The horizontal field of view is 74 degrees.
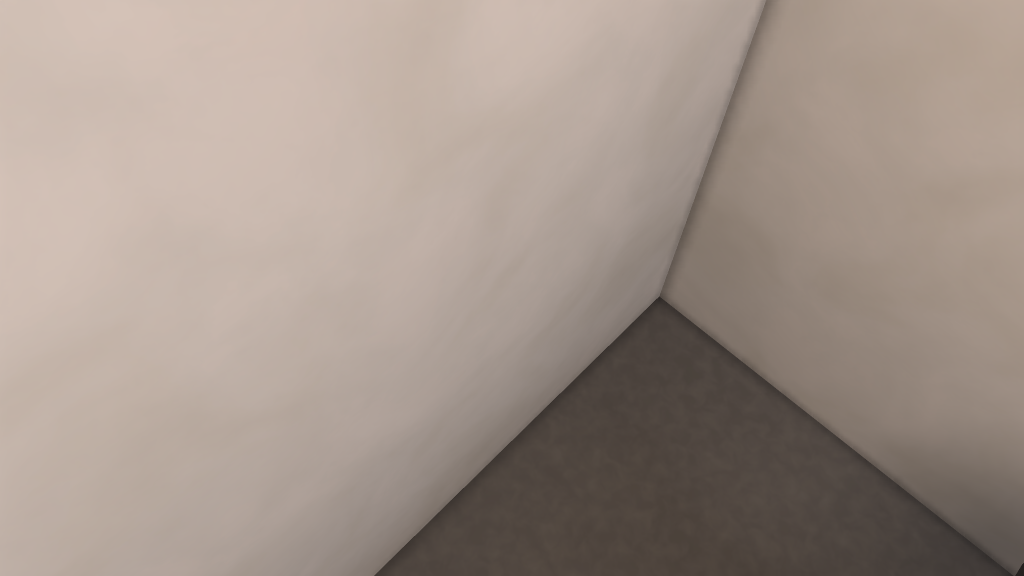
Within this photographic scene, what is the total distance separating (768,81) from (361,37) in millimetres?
1020

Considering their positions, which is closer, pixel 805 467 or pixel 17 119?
pixel 17 119

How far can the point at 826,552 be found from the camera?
6.057 feet

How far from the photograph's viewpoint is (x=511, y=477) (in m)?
1.96

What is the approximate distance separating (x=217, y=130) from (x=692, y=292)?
171.9cm

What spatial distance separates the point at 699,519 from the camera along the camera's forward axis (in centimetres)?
189.3

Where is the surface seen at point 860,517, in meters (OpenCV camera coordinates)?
(0.962, 0.633, 1.889)

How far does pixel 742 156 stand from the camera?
1.55 meters

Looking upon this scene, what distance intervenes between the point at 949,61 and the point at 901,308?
59.6cm

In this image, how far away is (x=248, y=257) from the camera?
2.214ft

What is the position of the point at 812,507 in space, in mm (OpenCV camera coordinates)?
(836, 610, 1904)

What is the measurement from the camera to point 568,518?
6.229 ft

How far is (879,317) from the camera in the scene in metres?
1.56

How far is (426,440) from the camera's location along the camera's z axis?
1434 millimetres

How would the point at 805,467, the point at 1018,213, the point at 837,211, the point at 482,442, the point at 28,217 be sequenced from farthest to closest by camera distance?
the point at 805,467 > the point at 482,442 > the point at 837,211 > the point at 1018,213 > the point at 28,217

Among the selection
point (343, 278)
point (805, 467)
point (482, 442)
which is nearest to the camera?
point (343, 278)

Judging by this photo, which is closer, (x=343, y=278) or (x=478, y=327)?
(x=343, y=278)

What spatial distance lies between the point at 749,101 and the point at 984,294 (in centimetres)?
58.8

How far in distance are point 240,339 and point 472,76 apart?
0.39 metres

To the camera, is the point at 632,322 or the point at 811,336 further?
the point at 632,322

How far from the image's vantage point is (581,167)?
1.12m

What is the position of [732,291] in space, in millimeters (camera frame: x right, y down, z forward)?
(618, 10, 1919)

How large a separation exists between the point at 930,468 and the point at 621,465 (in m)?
0.80
